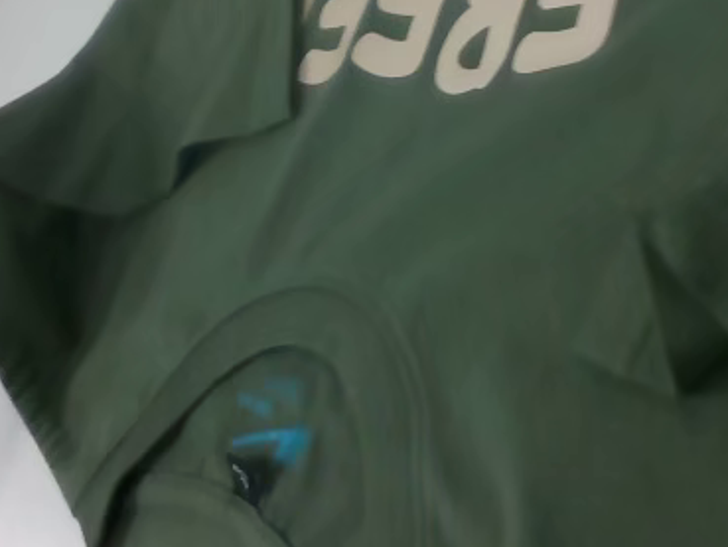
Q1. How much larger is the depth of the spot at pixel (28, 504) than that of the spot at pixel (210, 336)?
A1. 8.5 cm

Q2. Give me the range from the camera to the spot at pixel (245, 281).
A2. 41.9 cm

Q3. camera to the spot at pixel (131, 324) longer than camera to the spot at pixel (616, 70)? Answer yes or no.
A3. yes

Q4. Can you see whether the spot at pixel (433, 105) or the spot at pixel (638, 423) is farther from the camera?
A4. the spot at pixel (433, 105)

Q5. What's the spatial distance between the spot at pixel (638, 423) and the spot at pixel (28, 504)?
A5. 32.2 cm

